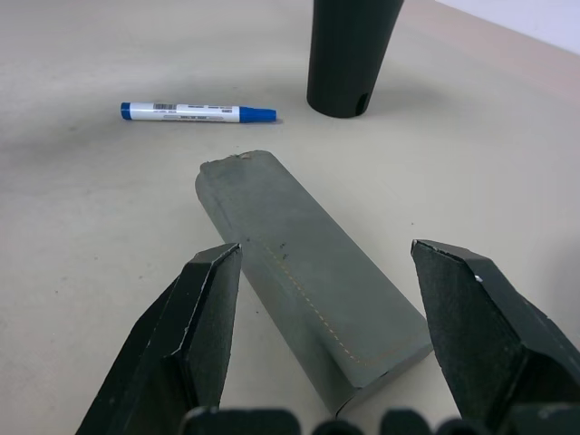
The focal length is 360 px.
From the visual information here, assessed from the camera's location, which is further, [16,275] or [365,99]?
[365,99]

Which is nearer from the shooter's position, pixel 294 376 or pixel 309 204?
pixel 294 376

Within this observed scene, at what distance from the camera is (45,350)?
0.149 meters

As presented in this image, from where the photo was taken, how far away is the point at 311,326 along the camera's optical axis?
0.142 m

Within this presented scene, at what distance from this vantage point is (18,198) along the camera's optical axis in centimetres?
20.8

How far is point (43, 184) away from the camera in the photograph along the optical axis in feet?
0.717

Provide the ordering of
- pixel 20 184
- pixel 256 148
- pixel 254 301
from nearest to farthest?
pixel 254 301, pixel 20 184, pixel 256 148

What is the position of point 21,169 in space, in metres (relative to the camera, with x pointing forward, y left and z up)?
(0.225, 0.169, 0.031)

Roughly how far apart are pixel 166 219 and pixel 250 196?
5.7 cm

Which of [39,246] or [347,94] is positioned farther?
[347,94]

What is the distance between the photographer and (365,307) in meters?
0.149

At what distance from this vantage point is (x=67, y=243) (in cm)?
18.9

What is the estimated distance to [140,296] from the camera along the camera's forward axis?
0.173 m

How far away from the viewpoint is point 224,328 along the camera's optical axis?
0.084 metres

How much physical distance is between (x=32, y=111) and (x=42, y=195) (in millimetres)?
105

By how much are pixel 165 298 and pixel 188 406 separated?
0.020 m

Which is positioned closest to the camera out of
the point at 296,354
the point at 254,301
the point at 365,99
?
the point at 296,354

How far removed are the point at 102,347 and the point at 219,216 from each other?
3.22 inches

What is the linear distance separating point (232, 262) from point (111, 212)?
14.3 centimetres

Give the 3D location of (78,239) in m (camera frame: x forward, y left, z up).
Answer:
(0.192, 0.112, -0.011)

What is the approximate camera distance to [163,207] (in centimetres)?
21.8

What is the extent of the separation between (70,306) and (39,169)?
4.47 inches

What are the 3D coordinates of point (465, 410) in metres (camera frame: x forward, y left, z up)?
(0.074, -0.037, -0.040)
